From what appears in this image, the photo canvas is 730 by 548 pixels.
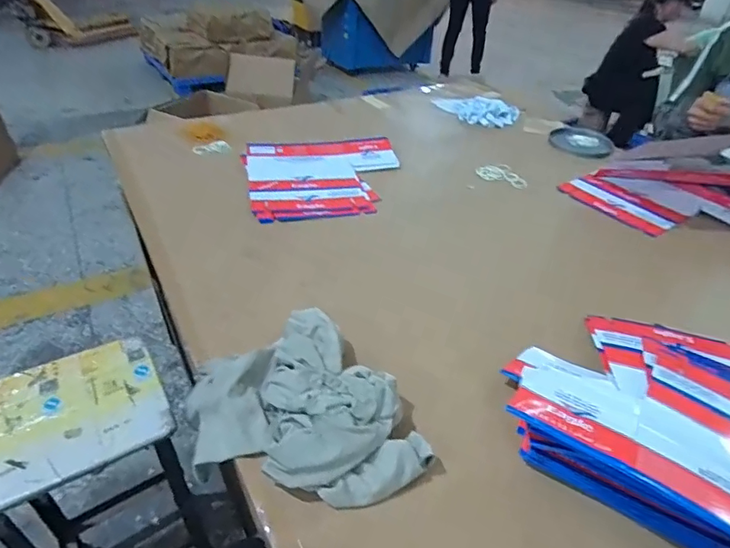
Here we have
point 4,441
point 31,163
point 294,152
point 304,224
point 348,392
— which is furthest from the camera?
point 31,163

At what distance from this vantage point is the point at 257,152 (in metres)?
1.096

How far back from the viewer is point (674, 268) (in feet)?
2.822

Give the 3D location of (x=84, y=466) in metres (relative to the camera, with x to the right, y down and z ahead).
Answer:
(-0.390, 0.267, 0.654)

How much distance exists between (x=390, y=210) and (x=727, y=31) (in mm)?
925

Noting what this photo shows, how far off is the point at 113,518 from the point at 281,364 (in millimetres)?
782

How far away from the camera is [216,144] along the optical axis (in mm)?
1150

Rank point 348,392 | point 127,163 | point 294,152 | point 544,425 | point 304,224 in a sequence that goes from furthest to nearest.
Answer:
point 294,152 → point 127,163 → point 304,224 → point 348,392 → point 544,425

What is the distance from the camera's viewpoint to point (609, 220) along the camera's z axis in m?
0.986

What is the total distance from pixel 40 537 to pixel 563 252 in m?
1.304

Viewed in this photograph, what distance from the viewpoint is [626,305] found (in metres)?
0.782

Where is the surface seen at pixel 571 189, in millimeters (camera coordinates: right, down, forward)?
(474, -195, 1079)

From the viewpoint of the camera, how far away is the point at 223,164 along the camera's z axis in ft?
3.862

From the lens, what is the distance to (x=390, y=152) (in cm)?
114.3

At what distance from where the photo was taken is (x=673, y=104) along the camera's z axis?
48.30 inches

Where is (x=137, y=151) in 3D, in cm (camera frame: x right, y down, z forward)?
(-49.7, -26.8, 102.7)

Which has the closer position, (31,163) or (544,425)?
(544,425)

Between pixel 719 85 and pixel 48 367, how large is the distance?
1.547 metres

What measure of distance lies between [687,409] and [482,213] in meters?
0.523

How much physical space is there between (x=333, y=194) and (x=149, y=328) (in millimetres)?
1004

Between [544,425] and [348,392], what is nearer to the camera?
[544,425]

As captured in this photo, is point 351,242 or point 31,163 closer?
point 351,242

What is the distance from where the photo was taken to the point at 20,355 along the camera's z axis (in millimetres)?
1515
